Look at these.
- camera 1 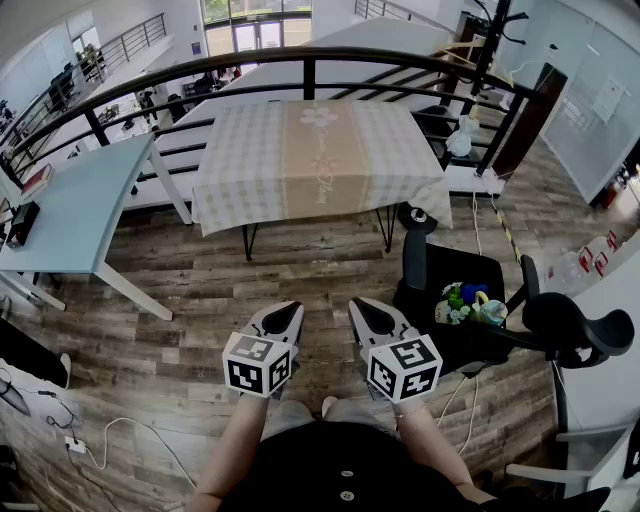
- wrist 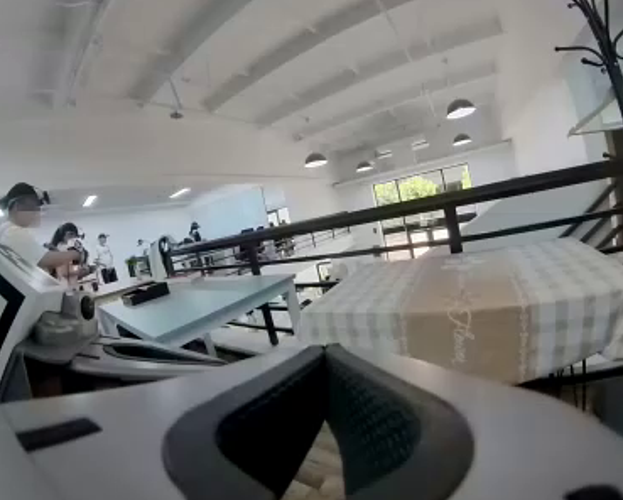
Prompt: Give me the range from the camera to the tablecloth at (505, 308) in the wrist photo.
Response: approximately 0.516 m

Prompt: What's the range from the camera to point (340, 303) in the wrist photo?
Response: approximately 0.853 m

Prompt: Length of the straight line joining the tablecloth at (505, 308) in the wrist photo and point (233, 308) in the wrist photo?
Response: approximately 0.967 m

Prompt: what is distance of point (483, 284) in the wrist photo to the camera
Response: approximately 0.662 m

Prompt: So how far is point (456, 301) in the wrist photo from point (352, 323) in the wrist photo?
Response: approximately 0.307 m

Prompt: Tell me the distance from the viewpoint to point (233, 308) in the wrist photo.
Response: approximately 1.066 m

